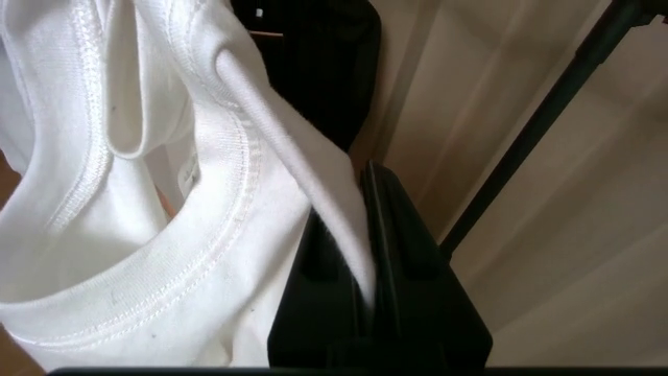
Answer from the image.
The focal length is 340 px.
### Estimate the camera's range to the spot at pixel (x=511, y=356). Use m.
0.852 m.

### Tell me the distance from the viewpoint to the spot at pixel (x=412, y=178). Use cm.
78.0 cm.

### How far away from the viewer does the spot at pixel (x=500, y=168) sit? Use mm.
359 mm.

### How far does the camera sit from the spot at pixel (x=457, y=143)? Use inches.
26.2 in.

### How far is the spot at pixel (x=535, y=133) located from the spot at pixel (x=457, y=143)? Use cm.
34.8 cm.

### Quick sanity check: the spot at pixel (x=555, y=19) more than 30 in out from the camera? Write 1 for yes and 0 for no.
0

